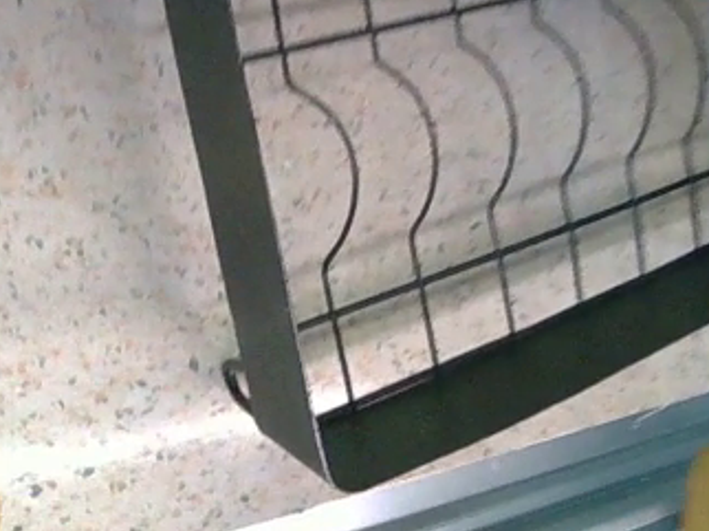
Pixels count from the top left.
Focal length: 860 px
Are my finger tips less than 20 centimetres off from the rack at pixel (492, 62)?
no
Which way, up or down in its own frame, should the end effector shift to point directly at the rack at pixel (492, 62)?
down
